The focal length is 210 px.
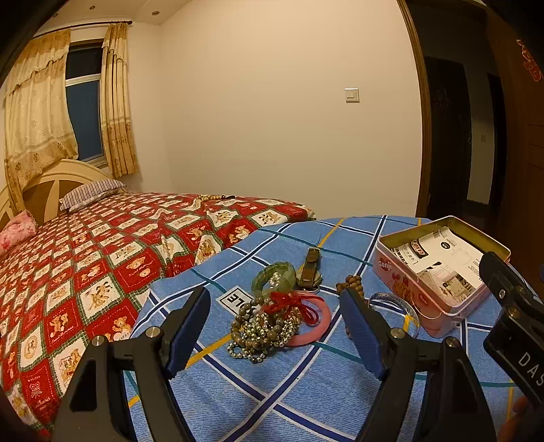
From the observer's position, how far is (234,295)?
0.245 m

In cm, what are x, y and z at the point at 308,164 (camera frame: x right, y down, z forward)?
(23.6, -48.6, 138.5)

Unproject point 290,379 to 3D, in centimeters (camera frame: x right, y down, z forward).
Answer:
(1.4, 12.1, 14.5)

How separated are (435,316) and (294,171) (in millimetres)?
1413

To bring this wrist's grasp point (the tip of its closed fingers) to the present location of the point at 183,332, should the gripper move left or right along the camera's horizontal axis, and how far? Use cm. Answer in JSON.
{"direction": "left", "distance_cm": 3.7}

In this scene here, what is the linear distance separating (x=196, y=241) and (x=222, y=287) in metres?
0.178

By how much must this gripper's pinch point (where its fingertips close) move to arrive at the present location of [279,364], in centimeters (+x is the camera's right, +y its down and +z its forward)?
(0.5, 8.1, 3.1)

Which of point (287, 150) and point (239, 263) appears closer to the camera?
point (239, 263)

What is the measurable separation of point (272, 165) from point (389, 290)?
1.421 metres

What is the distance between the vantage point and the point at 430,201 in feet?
6.671

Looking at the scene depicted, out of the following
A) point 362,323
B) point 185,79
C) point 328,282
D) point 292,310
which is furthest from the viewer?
point 185,79

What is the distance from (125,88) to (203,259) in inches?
90.93

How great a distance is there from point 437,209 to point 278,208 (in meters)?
2.506

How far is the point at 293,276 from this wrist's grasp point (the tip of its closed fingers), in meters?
0.113

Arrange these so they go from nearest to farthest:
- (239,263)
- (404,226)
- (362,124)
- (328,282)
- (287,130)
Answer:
(328,282)
(239,263)
(404,226)
(362,124)
(287,130)

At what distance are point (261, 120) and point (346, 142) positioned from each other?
641 mm

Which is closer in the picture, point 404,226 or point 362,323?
point 362,323

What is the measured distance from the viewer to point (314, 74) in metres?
1.060

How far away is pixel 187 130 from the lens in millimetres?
1754

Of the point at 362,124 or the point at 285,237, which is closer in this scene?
the point at 285,237

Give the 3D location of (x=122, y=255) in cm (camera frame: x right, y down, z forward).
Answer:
(-31.5, 4.4, 35.0)

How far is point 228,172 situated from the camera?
1741 mm

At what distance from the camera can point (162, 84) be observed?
162.9 cm

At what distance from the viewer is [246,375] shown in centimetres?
14.9

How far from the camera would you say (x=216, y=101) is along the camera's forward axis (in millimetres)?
1474

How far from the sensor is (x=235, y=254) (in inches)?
12.65

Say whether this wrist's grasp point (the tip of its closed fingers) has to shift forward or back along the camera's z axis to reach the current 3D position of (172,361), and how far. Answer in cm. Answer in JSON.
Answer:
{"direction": "back", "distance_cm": 7.1}
